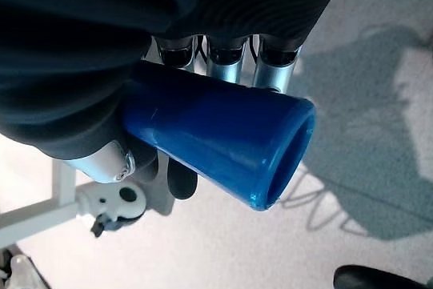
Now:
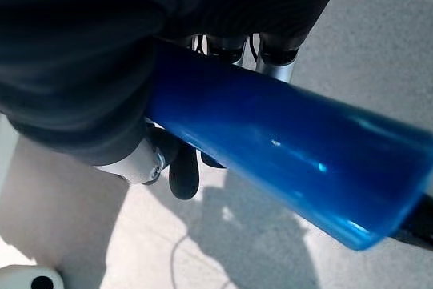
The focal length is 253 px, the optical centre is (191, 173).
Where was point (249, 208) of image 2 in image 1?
[319, 91]
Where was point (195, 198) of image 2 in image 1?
hidden
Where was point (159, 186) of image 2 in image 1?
hidden
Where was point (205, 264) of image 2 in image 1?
hidden
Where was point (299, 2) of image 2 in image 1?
on the gripper
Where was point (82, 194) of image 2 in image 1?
hidden
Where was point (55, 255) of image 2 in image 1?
hidden
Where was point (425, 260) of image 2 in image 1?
out of view
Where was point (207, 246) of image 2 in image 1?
hidden
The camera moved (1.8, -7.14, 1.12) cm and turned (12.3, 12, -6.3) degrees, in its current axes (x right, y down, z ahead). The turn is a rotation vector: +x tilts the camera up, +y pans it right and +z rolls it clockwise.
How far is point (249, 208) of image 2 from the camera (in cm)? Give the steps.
In image 1: (319, 91)
Lens distortion: small
With the camera's turn undone = (319, 91) rotated by (-12.3, -12, 6.3) degrees = (259, 162)
Shift in y = 162 − 208 = -46 px
Pixels from centre = 162 − 173 = -11 px
Depth = (focal length × move down − pixels from centre × move ahead) / shift = (253 × (-7.14) − (-11) × 1.12) / (-46) = (-1806.42 − (-12.32)) / (-46) = -1794.1 / (-46) = 39.0 cm
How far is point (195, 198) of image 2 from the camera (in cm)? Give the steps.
In image 1: hidden, so can't triangulate
Depth by eye ≈ 42.4 cm
